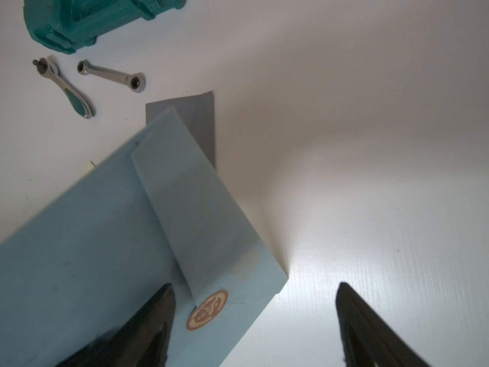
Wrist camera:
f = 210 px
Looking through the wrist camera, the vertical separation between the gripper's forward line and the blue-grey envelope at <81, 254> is 3.3 centimetres up.
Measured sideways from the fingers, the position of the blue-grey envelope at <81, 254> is 6.2 centimetres left.
